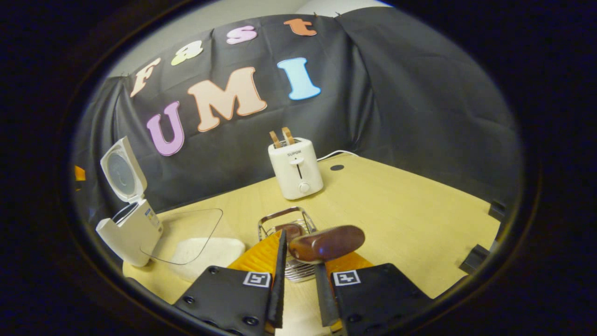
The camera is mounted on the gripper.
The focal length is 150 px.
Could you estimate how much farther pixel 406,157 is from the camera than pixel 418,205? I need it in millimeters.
125 mm.
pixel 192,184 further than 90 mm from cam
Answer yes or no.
Yes.
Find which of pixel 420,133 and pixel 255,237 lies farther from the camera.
Pixel 420,133.
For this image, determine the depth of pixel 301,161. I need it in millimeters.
93 mm.
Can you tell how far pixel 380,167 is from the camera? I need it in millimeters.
125 mm.
